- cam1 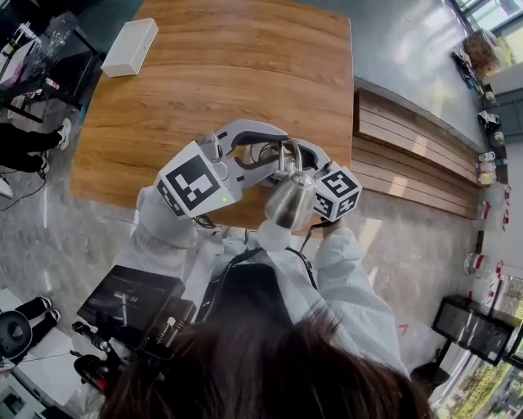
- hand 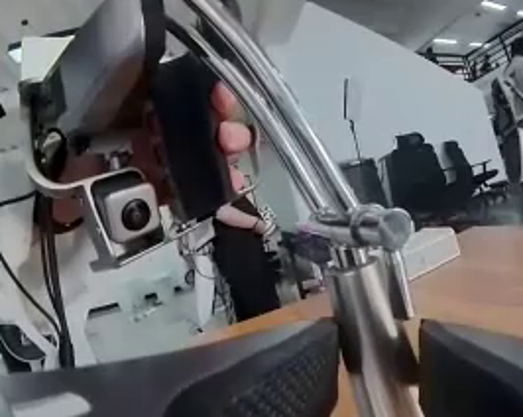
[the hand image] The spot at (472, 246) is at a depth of 2.4 ft.
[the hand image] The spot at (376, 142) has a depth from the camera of 11.7 ft.
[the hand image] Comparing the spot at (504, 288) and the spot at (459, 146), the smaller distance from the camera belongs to the spot at (504, 288).
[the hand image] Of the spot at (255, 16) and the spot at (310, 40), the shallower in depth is the spot at (255, 16).
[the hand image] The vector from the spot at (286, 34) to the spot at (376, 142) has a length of 5.7 ft.
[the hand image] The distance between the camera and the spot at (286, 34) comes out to 9.0 ft.
